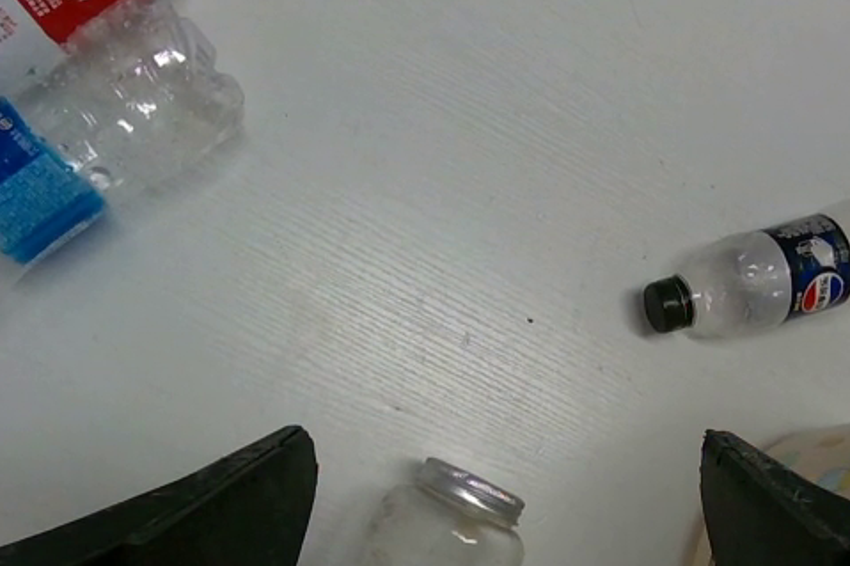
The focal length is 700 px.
the bottle located at (762, 279) lateral side relative to the gripper:
Right.
the black cap forward offset from the fingertips along the gripper's axis:
0.192 m.
the bottle located at (762, 279) distance to camera:
0.378 m.
the black cap side-to-side offset from the jaws:
Right: 0.080 m.
